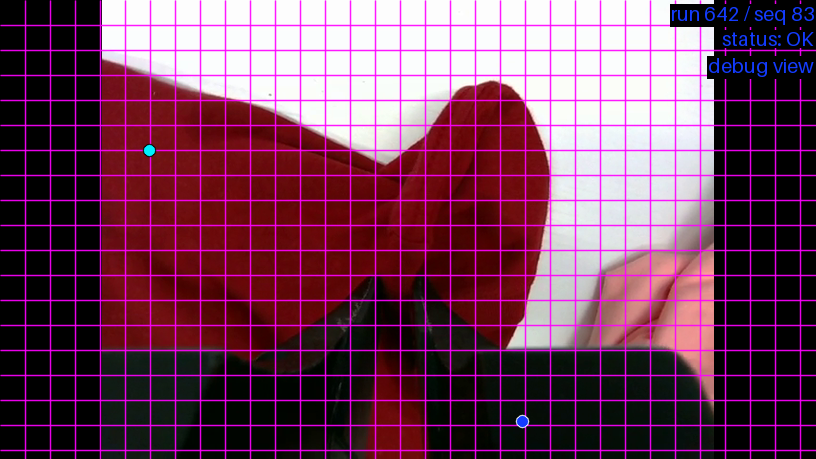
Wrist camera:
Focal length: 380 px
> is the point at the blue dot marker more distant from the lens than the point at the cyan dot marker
No
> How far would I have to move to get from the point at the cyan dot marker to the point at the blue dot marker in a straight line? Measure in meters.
About 0.178 meters
